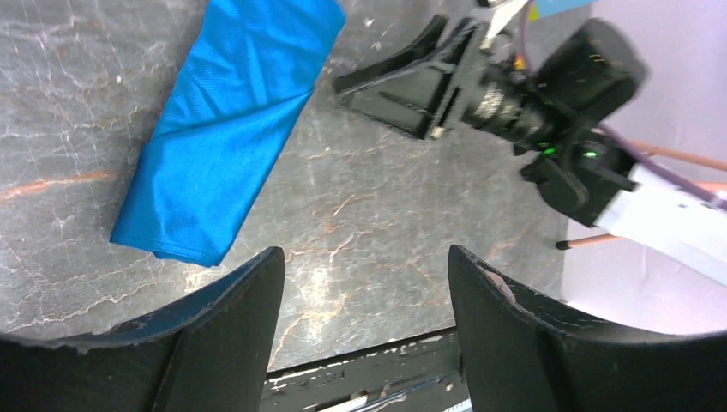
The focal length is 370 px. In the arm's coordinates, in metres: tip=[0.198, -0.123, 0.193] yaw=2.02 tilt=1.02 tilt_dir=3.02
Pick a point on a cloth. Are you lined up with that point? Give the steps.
Cloth: at (258, 53)
Where the gripper would land if lowered straight down: (216, 218)
Offset right in the picture ≈ 0.037 m
Offset up in the picture ≈ 0.129 m
Picture right, in the arm's axes = (cos(yaw), sin(yaw)) = (cos(2.02), sin(2.02)) = (-0.434, 0.901)
Picture up, in the arm's axes = (-sin(yaw), cos(yaw)) = (-0.901, -0.434)
Move = offset right × picture right + offset up × picture up = 0.037 × (-0.434, 0.901) + 0.129 × (-0.901, -0.434) = (-0.132, -0.023) m
Target = tip + move = (0.198, -0.123) + (-0.132, -0.023) = (0.066, -0.146) m
Length of the move = √((-0.132)² + (-0.023)²) = 0.134 m
Lined up (within 0.02 m)? 0.134 ≥ 0.02, so no
